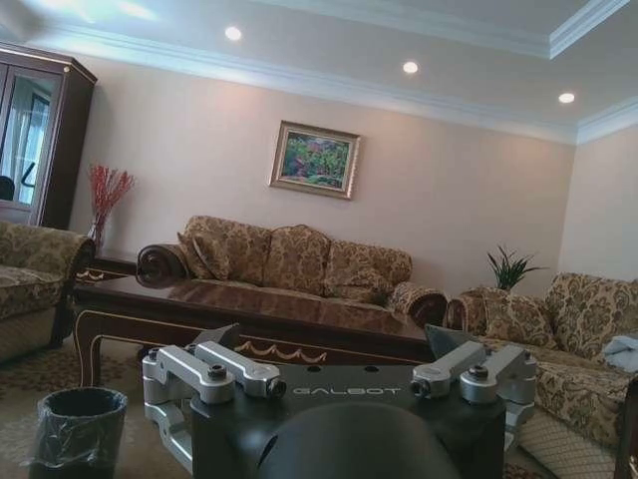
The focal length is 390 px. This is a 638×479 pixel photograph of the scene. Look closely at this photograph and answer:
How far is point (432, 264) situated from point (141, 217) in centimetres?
282.2

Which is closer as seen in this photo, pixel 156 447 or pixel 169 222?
pixel 156 447

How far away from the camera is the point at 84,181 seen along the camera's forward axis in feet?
11.972

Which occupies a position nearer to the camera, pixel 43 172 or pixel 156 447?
pixel 156 447

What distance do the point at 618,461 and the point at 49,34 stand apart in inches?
198.52

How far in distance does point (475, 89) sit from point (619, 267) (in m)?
1.960

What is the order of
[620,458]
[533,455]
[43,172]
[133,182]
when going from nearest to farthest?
[620,458] < [533,455] < [43,172] < [133,182]

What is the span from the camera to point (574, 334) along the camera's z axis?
2.348 m

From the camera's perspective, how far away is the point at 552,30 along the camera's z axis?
2759 millimetres

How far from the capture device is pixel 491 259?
11.916 ft

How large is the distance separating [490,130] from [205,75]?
2854 mm

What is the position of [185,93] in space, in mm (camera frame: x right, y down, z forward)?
(-1229, -1422, 3719)

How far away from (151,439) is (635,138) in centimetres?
412.1

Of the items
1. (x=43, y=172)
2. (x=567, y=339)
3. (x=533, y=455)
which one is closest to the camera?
(x=533, y=455)

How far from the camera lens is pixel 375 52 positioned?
3.244m

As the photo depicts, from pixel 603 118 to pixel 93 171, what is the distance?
184.83 inches

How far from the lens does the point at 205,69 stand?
3729mm

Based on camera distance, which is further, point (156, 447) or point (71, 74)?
point (71, 74)

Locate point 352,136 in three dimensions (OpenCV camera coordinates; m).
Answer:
(0.368, -1.021, 3.774)

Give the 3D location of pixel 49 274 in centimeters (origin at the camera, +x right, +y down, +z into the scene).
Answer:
(-141.3, 17.7, 206.1)

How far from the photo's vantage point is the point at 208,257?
2.927 meters

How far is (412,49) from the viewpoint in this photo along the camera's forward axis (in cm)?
312.1

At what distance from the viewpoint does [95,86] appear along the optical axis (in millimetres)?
3670
